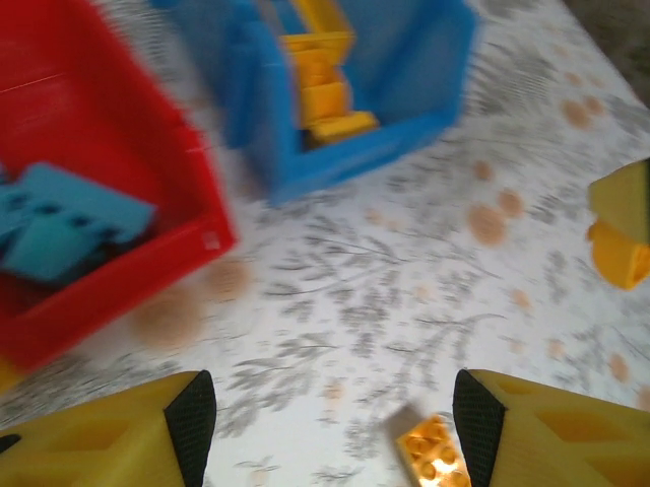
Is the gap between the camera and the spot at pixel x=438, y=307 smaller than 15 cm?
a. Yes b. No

b.

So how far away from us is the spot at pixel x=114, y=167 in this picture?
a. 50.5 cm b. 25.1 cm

b.

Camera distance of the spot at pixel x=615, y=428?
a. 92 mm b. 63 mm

b.

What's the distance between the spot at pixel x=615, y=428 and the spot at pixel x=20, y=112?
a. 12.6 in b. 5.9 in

a.

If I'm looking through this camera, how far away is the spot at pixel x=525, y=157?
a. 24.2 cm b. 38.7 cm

b.

